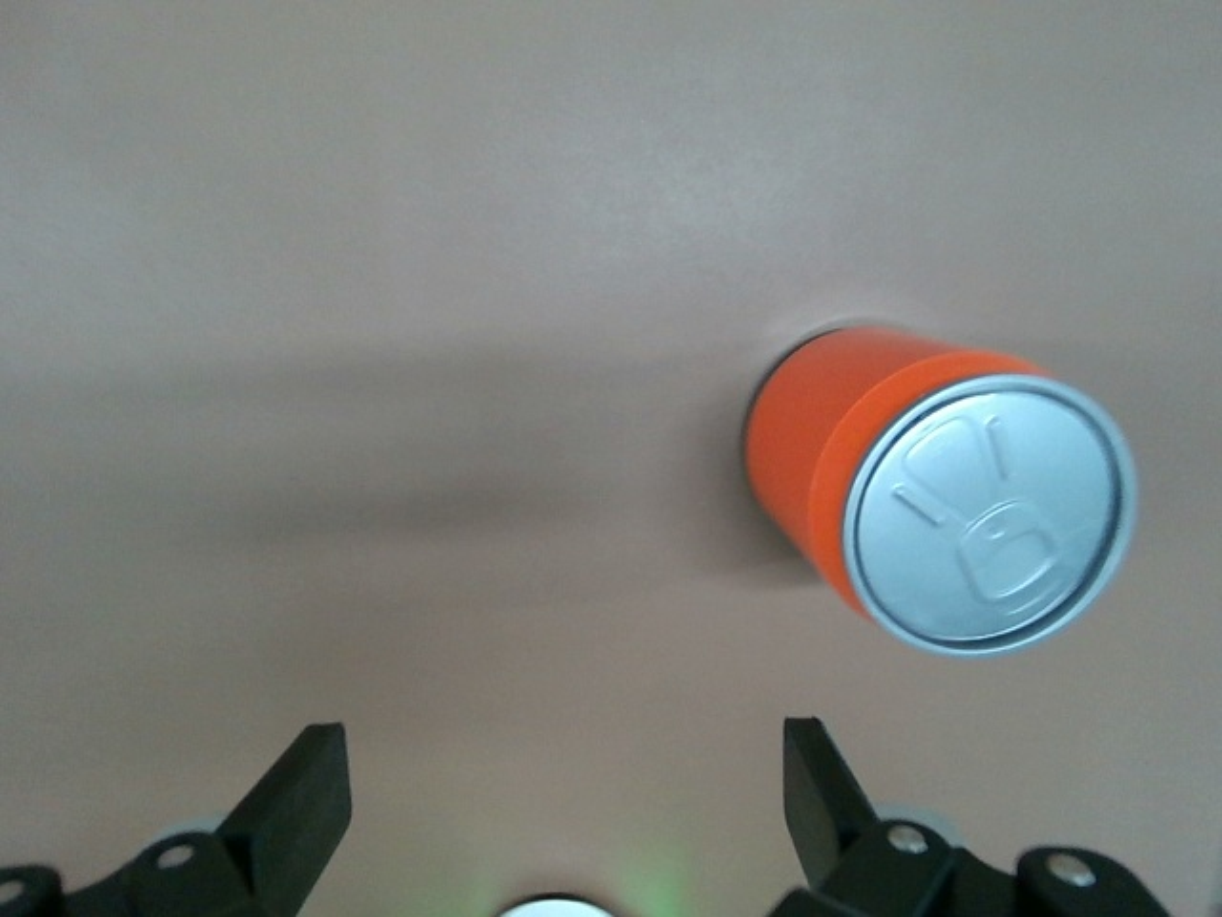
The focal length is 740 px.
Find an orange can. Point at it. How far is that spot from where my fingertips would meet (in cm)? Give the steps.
Where the fingertips would meet: pixel (567, 730), depth: about 16.4 cm
Orange can: pixel (951, 486), depth: about 40.1 cm
Forward = object depth - fingertip depth = 40.1 - 16.4 = 23.7 cm
Right of the fingertips: about 19.4 cm
Down from the fingertips: about -4.6 cm
Straight-line distance = sqrt(forward^2 + right^2 + down^2) = sqrt(23.7^2 + 19.4^2 + (-4.6)^2) = 31.0 cm
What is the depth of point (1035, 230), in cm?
56.9
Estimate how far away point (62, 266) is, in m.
0.535
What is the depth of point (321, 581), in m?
0.613
